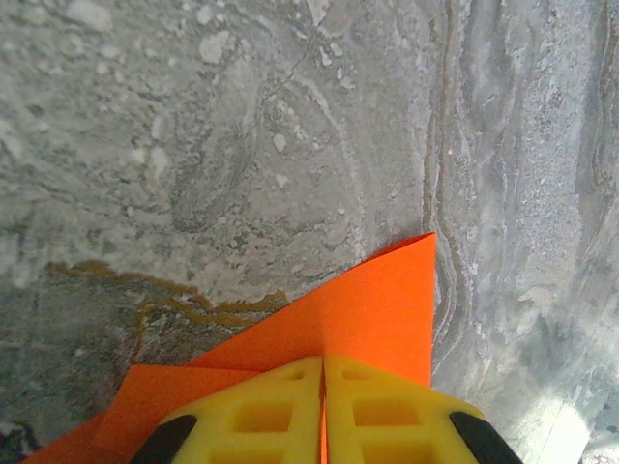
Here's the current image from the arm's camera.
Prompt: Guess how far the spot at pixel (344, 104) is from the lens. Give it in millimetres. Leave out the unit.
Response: 73

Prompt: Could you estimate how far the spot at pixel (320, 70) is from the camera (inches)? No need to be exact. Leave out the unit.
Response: 3

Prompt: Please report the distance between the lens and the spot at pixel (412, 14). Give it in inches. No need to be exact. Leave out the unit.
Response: 3

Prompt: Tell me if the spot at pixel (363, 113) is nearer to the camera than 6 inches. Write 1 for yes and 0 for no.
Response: 1

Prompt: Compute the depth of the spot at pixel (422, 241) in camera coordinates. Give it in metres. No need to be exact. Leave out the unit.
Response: 0.10

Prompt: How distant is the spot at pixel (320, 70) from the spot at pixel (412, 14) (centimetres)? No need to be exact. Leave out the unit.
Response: 3

